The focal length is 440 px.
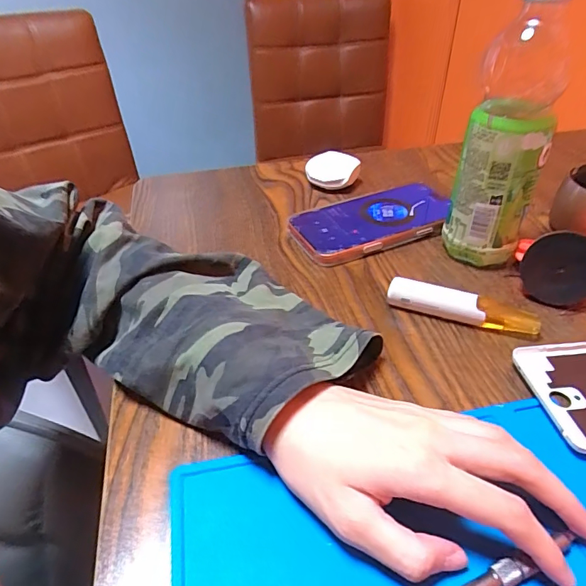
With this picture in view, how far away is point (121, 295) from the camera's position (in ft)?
0.959

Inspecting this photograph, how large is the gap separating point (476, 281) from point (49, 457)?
41.4cm

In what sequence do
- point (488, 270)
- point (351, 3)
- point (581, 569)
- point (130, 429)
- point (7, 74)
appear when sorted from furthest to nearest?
point (351, 3) > point (7, 74) > point (488, 270) > point (130, 429) > point (581, 569)

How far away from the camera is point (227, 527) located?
0.724 feet

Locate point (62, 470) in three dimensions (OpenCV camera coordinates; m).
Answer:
(-0.213, 0.164, 0.411)

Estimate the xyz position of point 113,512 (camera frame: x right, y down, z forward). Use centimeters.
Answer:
(-9.2, 11.2, 22.7)

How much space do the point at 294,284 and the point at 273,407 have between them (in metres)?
0.167

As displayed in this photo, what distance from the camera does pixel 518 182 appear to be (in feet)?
1.081

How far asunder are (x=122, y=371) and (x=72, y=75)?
1057mm

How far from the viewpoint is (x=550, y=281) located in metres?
0.342

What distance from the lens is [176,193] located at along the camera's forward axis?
19.97 inches

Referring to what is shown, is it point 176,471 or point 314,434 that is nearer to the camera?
point 314,434

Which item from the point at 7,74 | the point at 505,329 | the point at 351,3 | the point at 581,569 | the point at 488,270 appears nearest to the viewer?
the point at 581,569

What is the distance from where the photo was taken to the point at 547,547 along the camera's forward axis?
0.604 feet

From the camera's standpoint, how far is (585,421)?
259 millimetres

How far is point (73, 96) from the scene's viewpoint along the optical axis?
107.6cm

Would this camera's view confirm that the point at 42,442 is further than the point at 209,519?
Yes

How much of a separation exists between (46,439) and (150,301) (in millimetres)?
234

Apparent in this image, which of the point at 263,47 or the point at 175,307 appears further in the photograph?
the point at 263,47

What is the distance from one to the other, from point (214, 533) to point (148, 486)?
4.5 centimetres

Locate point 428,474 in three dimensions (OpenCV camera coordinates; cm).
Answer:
(5.8, 7.7, 18.9)

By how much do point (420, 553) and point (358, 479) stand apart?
0.038m

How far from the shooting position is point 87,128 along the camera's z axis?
3.642 ft
